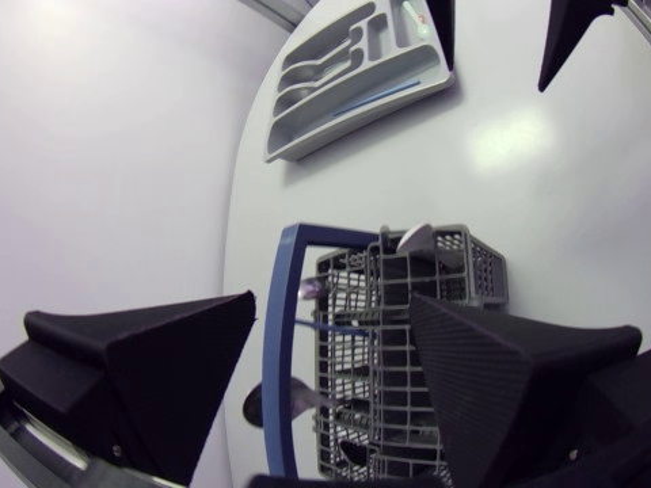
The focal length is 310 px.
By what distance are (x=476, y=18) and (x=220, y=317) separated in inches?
19.35

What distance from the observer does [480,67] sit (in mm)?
313

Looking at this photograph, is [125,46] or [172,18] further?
[172,18]

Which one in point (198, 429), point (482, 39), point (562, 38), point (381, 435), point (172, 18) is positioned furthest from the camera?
point (172, 18)

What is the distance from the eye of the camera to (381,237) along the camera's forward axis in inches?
9.09

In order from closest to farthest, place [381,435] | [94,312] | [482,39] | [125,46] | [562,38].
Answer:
1. [562,38]
2. [381,435]
3. [482,39]
4. [94,312]
5. [125,46]

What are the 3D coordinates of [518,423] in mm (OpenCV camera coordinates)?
(31, 30, 37)

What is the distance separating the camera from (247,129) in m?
0.781

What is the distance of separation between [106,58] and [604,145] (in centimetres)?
100.8

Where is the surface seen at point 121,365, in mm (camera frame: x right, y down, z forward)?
(-38, 23, 45)

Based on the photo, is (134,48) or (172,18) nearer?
(134,48)

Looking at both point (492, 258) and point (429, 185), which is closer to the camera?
point (492, 258)

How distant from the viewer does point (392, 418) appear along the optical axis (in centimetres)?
20.5

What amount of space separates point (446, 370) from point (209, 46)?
3.500 ft

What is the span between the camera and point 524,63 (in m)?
0.267

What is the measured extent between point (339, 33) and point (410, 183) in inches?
15.48

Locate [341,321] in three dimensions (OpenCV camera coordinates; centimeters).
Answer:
(1.3, 6.7, 25.8)

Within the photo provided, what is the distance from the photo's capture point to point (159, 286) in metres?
0.606

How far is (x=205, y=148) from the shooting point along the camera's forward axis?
75.2 centimetres

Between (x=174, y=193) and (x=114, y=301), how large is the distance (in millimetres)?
294

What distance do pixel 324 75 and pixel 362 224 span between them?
346mm

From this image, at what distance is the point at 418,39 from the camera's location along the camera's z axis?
39.3cm

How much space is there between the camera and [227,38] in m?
0.850
